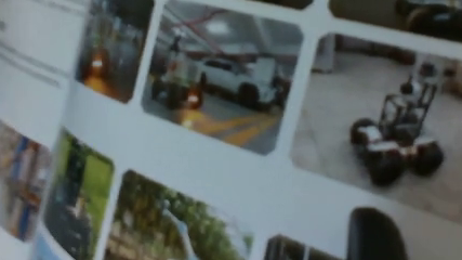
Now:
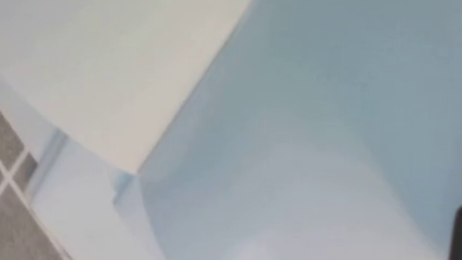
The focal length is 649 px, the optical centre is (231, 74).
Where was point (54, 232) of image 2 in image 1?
out of view
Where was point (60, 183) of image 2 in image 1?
out of view
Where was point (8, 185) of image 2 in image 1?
out of view
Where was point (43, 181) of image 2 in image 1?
out of view
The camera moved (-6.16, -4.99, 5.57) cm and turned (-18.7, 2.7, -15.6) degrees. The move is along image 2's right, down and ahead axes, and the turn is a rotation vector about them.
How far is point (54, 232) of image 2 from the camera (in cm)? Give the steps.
In image 1: out of view, so can't triangulate
Depth ≈ 23.3 cm
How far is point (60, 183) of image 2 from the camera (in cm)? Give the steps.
In image 1: out of view, so can't triangulate
Depth ≈ 22.9 cm
